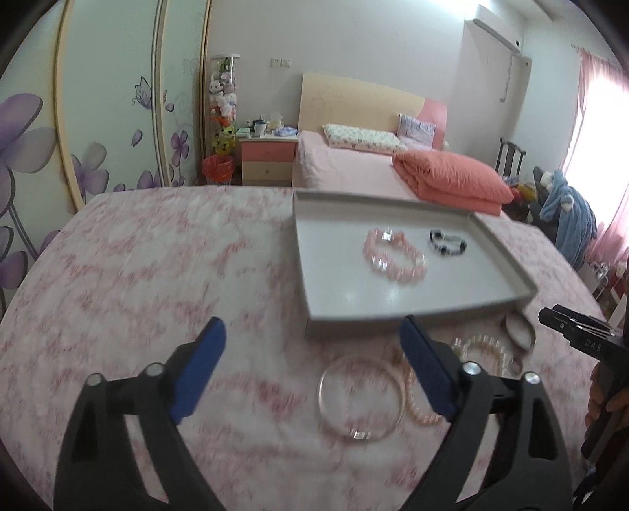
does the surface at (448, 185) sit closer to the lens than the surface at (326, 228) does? No.
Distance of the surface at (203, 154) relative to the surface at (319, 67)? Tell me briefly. Best guess: 4.4 ft.
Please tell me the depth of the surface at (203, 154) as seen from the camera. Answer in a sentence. I'd estimate 6.5 ft.
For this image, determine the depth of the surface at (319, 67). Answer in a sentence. It's 5.4 ft away.
